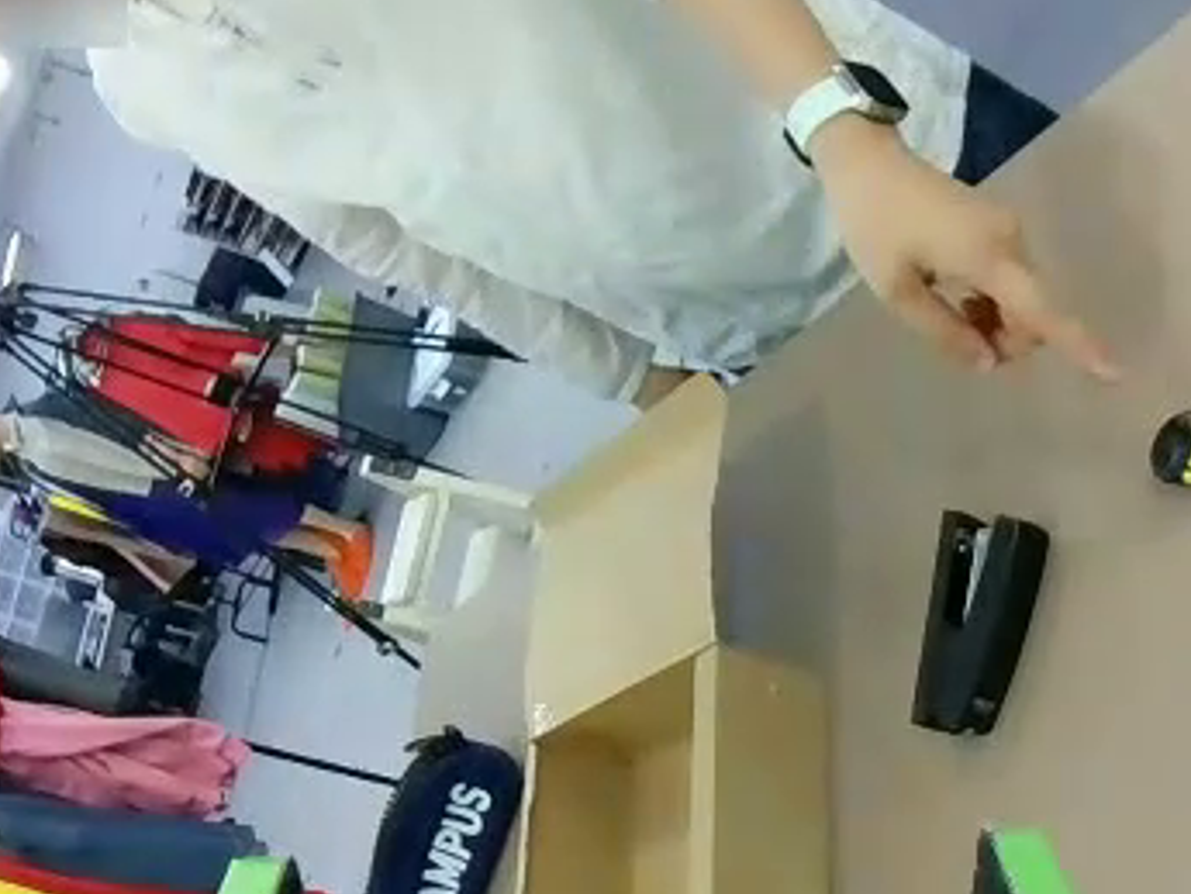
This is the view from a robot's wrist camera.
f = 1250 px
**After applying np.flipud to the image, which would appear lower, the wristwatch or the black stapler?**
The wristwatch.

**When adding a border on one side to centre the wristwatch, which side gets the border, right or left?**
Right.

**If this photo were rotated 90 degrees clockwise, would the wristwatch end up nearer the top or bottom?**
Bottom.

